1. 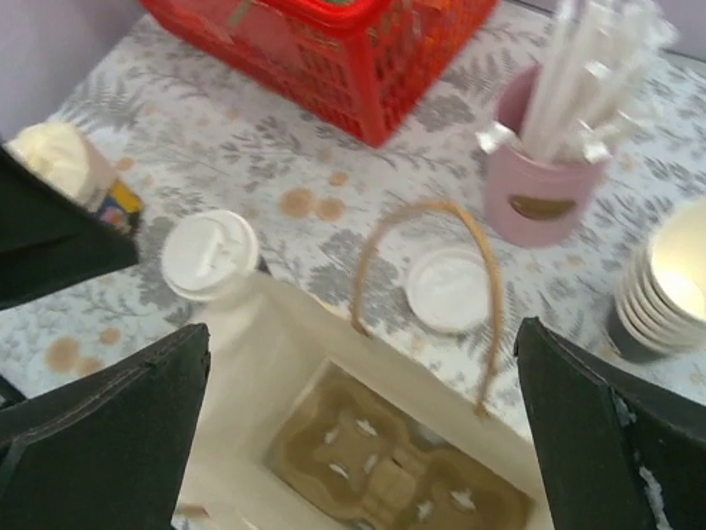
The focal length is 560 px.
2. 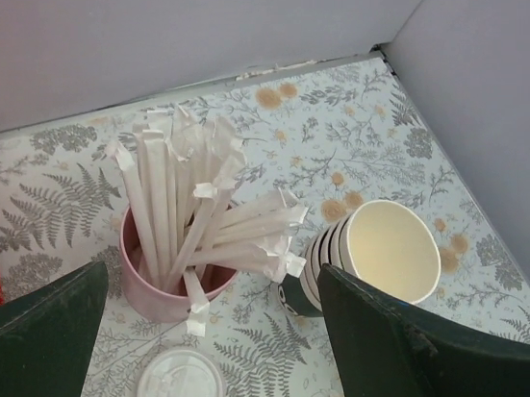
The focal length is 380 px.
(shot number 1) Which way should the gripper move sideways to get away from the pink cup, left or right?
Left.
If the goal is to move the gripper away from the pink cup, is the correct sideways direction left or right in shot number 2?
Right.
